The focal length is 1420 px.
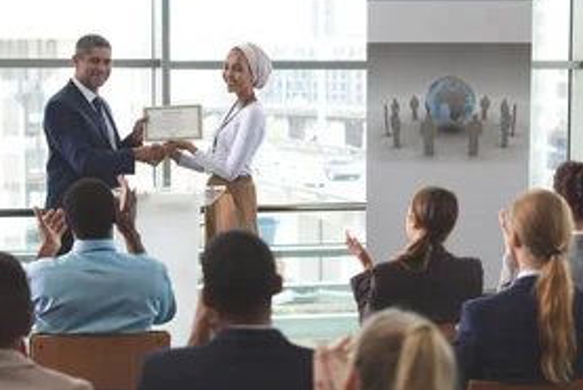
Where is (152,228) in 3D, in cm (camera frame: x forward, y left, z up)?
(718, 70, -17)

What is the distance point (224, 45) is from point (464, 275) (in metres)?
4.48

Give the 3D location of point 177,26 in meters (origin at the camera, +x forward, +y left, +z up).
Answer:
(9.29, 0.74, 1.09)

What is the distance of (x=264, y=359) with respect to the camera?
316 centimetres

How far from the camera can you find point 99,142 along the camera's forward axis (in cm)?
705

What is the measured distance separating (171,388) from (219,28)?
21.3 ft

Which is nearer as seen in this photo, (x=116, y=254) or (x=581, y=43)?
(x=116, y=254)

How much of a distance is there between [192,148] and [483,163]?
5.95 feet

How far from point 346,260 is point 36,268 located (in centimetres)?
483

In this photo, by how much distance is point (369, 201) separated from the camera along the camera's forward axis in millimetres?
7960

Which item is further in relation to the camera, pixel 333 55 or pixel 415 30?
pixel 333 55

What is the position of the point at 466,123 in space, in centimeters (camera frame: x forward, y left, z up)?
(809, -100, 41)

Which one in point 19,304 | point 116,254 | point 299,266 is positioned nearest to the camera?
point 19,304

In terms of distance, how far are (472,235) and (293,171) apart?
2.05 m

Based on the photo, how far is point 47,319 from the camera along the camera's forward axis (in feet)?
15.9

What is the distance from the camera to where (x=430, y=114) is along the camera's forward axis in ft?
26.4

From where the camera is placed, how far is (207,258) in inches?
135

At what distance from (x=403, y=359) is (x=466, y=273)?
2.88m

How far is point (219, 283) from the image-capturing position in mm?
3313

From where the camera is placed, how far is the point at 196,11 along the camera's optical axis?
9.35 meters

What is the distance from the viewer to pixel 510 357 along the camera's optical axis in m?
4.09

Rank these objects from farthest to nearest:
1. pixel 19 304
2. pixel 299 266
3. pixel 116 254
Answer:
pixel 299 266, pixel 116 254, pixel 19 304

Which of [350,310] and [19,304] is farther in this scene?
[350,310]
